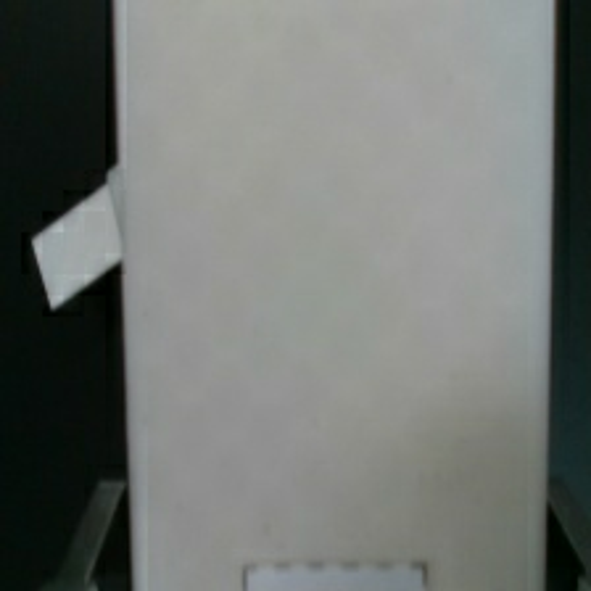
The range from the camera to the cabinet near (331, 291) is 0.063 metres.
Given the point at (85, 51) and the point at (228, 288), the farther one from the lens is the point at (85, 51).
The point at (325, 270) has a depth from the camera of 0.063 metres.
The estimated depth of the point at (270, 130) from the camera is 0.061 metres.
